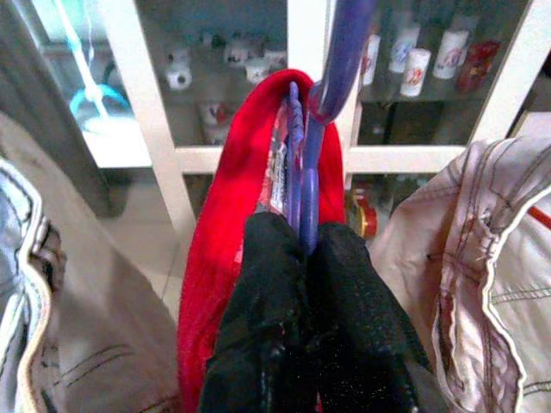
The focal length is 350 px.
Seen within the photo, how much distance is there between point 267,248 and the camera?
74 millimetres

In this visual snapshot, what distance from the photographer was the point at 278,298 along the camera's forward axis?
2.38 inches

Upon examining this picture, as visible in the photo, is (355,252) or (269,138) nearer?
(355,252)

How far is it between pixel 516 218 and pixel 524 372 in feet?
0.374

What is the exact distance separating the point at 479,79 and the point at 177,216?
0.690 m

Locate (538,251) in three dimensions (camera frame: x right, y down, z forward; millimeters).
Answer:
(164, 31, 213)

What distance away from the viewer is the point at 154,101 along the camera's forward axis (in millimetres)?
647

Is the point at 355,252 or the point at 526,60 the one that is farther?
the point at 526,60

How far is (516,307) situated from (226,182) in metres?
0.219

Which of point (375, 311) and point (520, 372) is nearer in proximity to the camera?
point (375, 311)

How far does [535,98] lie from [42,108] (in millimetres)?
1131

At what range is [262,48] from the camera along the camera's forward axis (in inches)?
26.51

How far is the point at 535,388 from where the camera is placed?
24.6 centimetres

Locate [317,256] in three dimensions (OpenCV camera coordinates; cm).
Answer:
(1.0, 1.3, 8.0)

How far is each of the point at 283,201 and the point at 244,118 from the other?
5.7 cm

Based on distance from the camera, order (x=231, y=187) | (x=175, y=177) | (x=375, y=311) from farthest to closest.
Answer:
(x=175, y=177) > (x=231, y=187) > (x=375, y=311)

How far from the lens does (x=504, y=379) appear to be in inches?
9.40

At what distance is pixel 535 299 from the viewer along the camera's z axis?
0.740 feet

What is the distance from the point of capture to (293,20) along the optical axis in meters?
0.535

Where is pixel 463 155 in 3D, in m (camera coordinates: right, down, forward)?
(0.143, -0.035, 0.260)

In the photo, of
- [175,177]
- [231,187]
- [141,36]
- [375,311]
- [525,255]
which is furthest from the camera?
[175,177]

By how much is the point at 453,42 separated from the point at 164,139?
592 mm

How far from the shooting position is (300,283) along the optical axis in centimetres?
6.7
